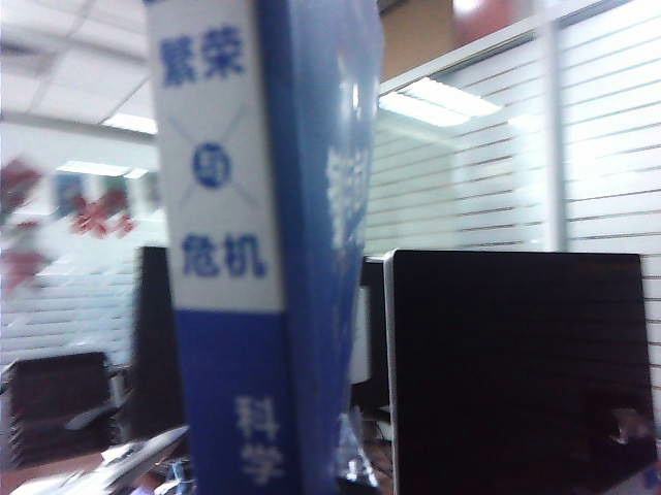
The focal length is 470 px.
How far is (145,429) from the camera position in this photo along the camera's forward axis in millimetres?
840

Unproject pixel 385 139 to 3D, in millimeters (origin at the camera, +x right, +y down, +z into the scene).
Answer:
(205, -442, 1950)

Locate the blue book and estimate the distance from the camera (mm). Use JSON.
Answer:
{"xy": [259, 259], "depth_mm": 63}

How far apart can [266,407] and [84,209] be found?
2.88m

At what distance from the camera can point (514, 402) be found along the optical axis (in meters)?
0.60

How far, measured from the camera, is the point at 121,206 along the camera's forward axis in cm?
268.5

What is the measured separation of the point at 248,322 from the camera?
0.07 meters

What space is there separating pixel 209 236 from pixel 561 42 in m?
1.54

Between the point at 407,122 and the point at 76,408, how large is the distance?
1925 mm

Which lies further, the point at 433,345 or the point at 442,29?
the point at 442,29

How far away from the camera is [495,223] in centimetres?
152.4

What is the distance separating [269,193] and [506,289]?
1.969 feet

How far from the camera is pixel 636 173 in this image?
3.877 ft

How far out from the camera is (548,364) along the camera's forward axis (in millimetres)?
642

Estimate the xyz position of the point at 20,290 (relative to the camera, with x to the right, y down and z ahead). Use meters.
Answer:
(-1.597, 0.224, 2.381)

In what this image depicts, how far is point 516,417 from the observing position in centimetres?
60.0

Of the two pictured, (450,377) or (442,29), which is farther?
(442,29)

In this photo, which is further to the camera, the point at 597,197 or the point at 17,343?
the point at 17,343
